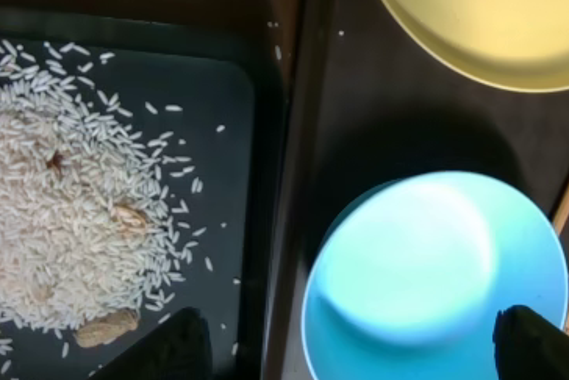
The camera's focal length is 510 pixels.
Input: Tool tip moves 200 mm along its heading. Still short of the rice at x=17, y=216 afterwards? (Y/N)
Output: N
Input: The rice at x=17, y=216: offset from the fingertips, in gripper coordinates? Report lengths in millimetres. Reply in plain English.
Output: Move 135 mm to the left, 41 mm down and 102 mm forward.
